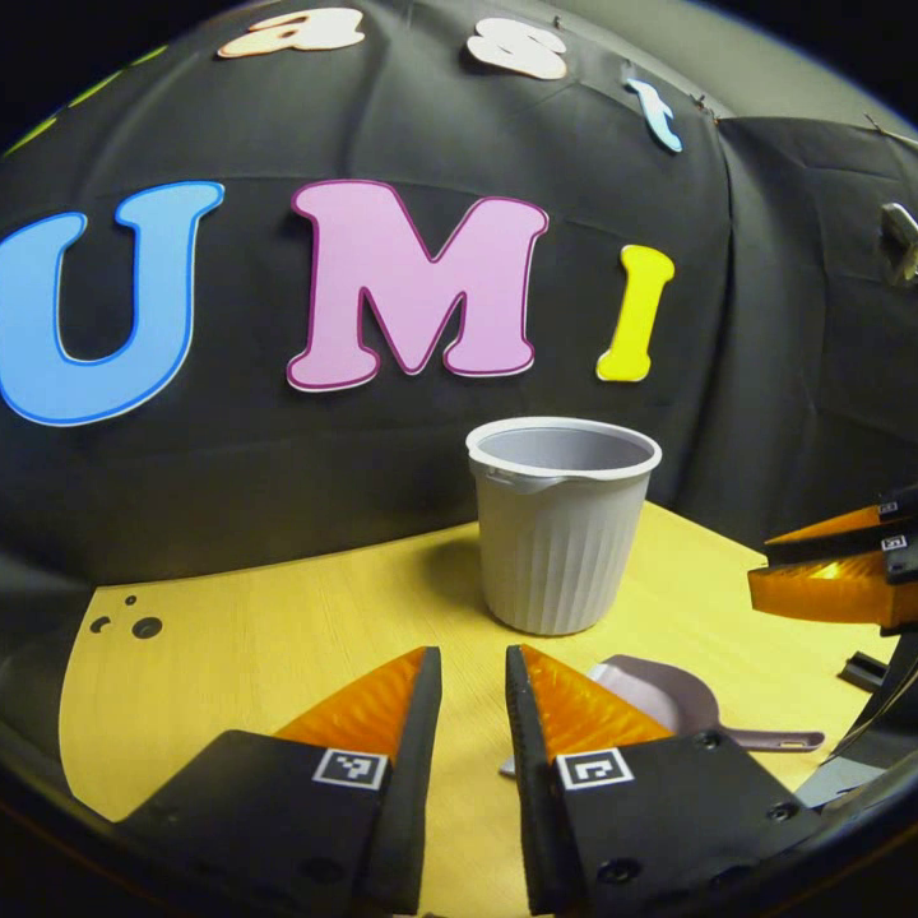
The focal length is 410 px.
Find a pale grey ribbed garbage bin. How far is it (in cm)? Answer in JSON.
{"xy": [560, 524], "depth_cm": 41.2}
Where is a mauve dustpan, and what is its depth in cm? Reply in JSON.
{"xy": [678, 700], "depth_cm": 33.2}
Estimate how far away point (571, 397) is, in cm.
74.5
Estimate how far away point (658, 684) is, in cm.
36.1
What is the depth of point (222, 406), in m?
0.460
